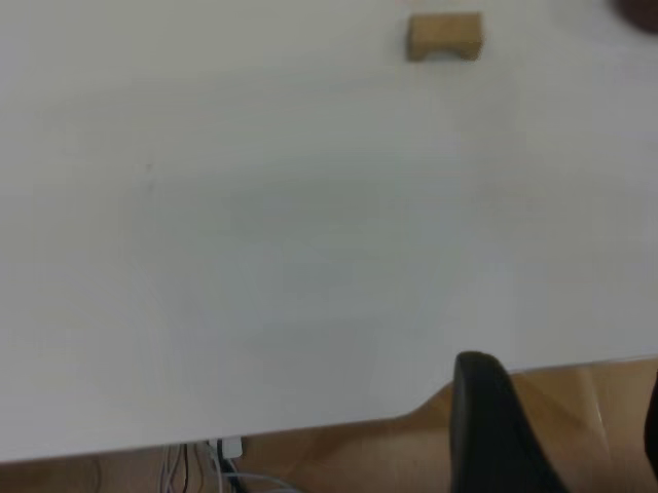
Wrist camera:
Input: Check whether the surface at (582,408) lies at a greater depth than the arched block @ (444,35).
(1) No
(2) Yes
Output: 2
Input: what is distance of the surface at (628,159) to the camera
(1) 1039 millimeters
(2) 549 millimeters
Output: 2
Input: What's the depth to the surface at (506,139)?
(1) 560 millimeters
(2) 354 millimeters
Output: 1
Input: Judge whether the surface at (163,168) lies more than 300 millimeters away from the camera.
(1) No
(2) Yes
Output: 2
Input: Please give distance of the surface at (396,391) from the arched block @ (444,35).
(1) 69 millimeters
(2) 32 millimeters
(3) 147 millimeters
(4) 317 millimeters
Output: 4
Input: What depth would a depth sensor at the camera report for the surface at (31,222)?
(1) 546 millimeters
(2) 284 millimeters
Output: 1
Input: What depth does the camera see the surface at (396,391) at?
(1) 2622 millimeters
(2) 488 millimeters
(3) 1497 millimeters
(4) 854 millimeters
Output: 2
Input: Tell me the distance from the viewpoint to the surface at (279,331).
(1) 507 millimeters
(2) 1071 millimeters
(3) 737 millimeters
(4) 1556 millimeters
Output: 1
